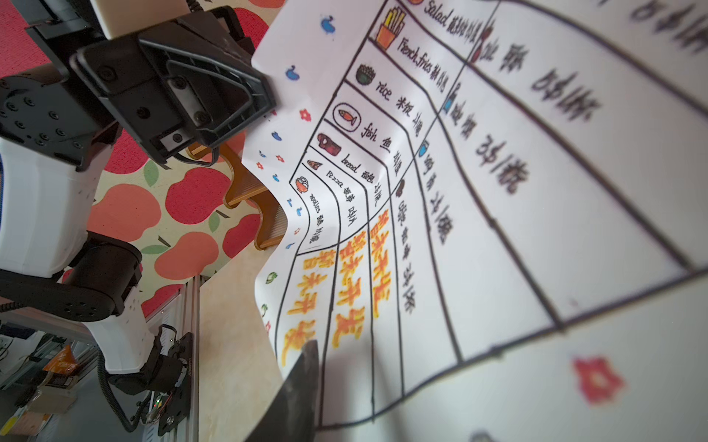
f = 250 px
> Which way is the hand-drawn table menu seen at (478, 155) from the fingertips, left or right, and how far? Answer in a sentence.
Relative to the jaws, the side-to-side position of the hand-drawn table menu seen at (478, 155) is 3.4 centimeters to the right.
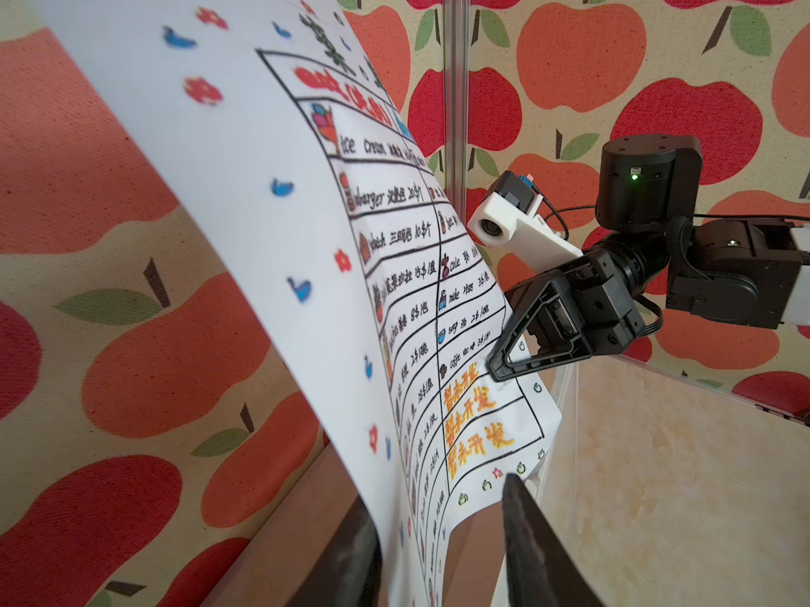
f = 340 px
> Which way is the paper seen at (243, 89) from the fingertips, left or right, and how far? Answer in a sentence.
Relative to the jaws, the side-to-side position of the paper seen at (243, 89) is 3.4 centimeters to the left.
